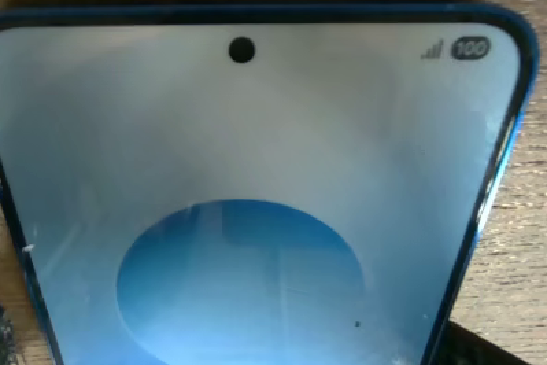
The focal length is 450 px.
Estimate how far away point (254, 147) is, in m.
0.063
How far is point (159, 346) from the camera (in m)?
0.085
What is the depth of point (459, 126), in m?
0.062
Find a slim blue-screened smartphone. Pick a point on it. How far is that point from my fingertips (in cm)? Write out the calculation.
Where the fingertips would meet: at (218, 341), depth ~ 9.5 cm
Slim blue-screened smartphone: at (247, 152), depth ~ 6.4 cm
Forward = object depth - fingertip depth = 6.4 - 9.5 = -3.1 cm
Right of the fingertips ~ 0.4 cm
Down from the fingertips ~ -3.8 cm
Distance = sqrt(forward**2 + right**2 + down**2) = sqrt((-3.1)**2 + 0.4**2 + (-3.8)**2) = 4.9 cm
